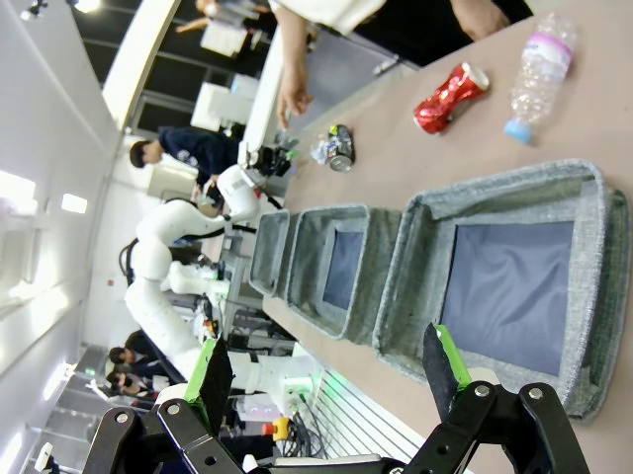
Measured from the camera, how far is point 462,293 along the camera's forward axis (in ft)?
1.393

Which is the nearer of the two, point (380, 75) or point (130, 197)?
point (380, 75)

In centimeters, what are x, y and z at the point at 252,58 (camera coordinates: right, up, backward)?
(-97.4, 298.6, -513.2)

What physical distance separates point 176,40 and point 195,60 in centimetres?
46.0

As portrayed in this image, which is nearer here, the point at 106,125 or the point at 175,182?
the point at 106,125

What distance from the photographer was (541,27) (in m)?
0.309

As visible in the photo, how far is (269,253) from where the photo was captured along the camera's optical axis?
1.129m

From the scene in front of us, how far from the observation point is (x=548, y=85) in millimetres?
314

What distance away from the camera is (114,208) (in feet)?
17.261

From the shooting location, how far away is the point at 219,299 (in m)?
2.378

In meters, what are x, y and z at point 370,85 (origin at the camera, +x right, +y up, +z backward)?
(0.427, 1.228, -2.533)

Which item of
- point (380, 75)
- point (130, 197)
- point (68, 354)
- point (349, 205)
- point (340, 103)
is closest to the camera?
point (349, 205)

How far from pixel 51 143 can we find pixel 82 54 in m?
0.970

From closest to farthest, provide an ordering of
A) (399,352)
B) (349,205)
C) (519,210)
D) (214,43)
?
(519,210) < (399,352) < (349,205) < (214,43)

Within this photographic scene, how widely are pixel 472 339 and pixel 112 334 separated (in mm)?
5967

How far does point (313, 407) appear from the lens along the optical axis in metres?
1.002

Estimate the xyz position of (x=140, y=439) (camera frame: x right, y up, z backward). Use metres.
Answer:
(-0.053, -0.059, -0.091)

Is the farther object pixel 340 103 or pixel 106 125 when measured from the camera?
pixel 106 125

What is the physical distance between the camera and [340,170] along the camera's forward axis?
2.693 feet

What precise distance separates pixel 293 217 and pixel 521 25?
63.7cm

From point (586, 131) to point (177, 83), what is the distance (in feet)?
19.148

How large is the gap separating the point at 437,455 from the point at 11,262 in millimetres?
3414

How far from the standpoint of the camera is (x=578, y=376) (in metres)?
0.202
